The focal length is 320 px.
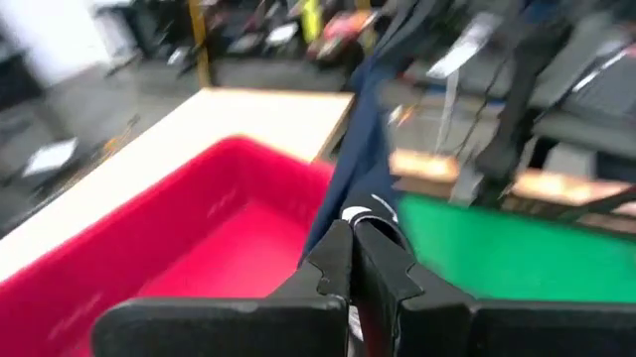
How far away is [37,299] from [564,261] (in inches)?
37.55

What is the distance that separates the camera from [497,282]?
620 mm

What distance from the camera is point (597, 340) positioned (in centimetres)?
3.4

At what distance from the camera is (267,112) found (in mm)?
1240

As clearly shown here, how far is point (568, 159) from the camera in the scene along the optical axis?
85.0 cm

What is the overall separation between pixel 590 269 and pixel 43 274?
97.2 centimetres

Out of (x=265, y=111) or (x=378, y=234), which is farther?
(x=265, y=111)

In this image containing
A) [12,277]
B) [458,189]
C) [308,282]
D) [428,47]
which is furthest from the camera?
[458,189]

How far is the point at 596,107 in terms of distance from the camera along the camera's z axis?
0.844 metres

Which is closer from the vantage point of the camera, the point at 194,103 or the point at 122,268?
the point at 122,268

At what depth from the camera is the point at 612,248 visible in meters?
0.633

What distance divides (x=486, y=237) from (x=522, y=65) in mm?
354

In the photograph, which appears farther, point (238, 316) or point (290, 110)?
point (290, 110)

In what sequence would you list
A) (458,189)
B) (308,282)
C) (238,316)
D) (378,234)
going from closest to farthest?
(238,316), (308,282), (378,234), (458,189)

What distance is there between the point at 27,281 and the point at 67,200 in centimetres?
61.5

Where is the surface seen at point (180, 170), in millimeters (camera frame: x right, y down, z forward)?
(-292, -24, 668)

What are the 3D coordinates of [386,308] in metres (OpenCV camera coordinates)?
(0.014, 0.027, 0.068)

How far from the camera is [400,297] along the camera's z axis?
6.1 centimetres

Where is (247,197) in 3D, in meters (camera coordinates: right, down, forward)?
(-0.188, 0.042, 0.832)

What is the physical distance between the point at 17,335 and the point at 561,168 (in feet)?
3.957

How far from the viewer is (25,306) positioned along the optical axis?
51.1 centimetres

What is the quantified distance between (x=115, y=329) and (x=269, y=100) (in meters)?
1.344

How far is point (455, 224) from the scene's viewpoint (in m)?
0.735
